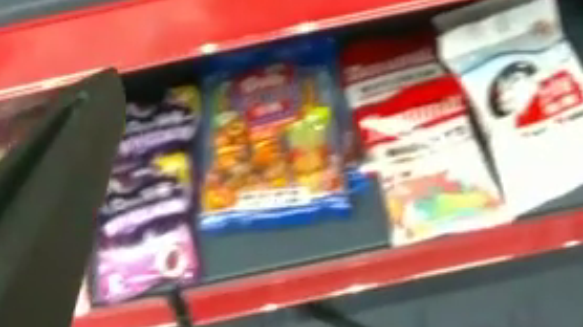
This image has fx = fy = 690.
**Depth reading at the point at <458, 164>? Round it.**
Roughly 71cm.

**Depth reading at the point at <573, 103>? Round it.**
Roughly 71cm.

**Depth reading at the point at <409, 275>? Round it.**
Roughly 73cm.

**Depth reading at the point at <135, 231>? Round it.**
Roughly 77cm.

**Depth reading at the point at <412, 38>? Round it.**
Roughly 83cm.

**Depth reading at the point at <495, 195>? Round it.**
Roughly 70cm.

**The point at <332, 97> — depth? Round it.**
Roughly 78cm.

